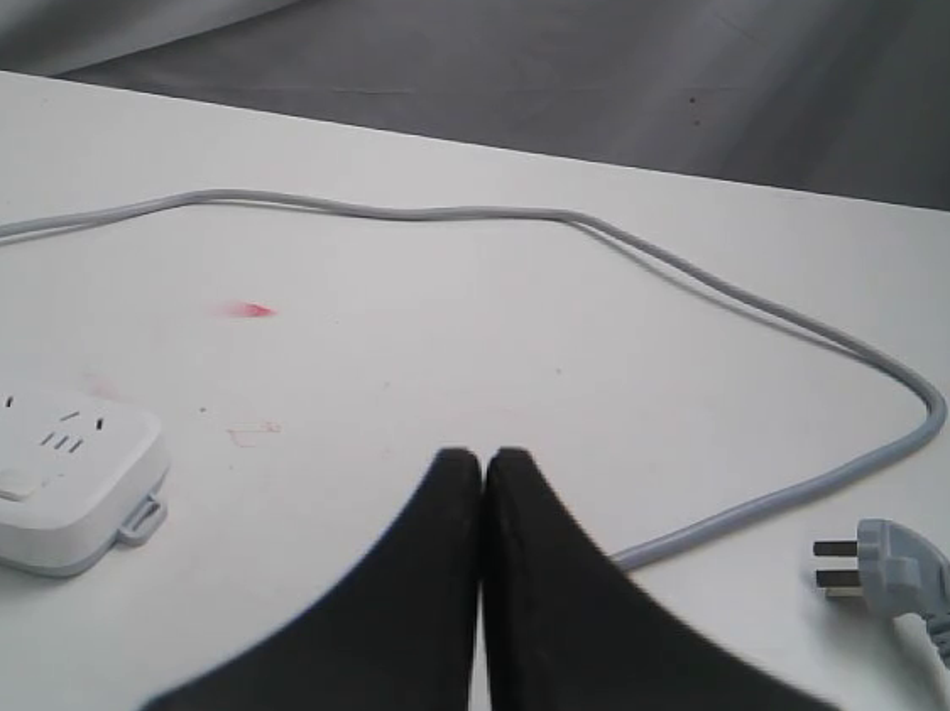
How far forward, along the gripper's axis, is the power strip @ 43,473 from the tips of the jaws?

17.9 centimetres ahead.

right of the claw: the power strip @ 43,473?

Nope

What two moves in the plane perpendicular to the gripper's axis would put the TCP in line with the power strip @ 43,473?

The gripper should go 16.1 centimetres left and 9.2 centimetres down.

